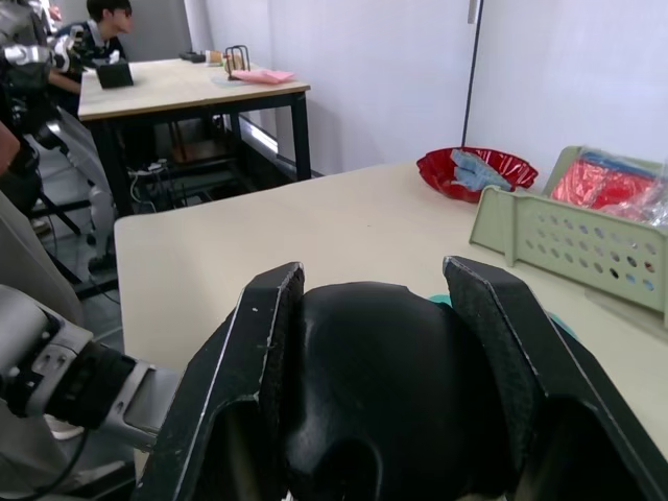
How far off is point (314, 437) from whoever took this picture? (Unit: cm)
6.3cm

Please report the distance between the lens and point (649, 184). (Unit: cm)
57.1cm

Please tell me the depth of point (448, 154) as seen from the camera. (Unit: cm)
88.2cm

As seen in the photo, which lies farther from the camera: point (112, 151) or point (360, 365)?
point (112, 151)

